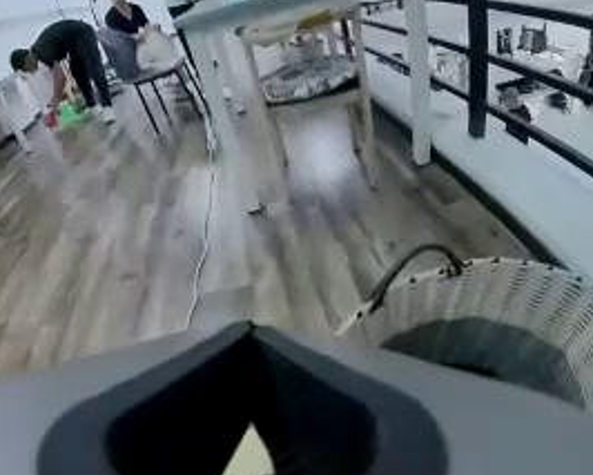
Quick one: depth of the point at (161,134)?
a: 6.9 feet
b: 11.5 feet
a: 6.9 feet
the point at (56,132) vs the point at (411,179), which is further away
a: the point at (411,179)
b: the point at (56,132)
b: the point at (56,132)
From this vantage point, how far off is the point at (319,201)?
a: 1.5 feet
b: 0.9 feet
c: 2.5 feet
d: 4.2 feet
d: 4.2 feet
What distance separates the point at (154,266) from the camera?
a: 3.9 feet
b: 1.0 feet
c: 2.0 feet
a: 3.9 feet
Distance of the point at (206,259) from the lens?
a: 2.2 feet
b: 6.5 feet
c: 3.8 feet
c: 3.8 feet
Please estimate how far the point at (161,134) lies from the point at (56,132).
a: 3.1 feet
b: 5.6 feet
b: 5.6 feet
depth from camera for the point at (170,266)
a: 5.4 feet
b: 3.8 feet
b: 3.8 feet
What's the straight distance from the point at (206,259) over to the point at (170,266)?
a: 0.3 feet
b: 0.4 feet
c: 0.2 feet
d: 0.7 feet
b: 0.4 feet
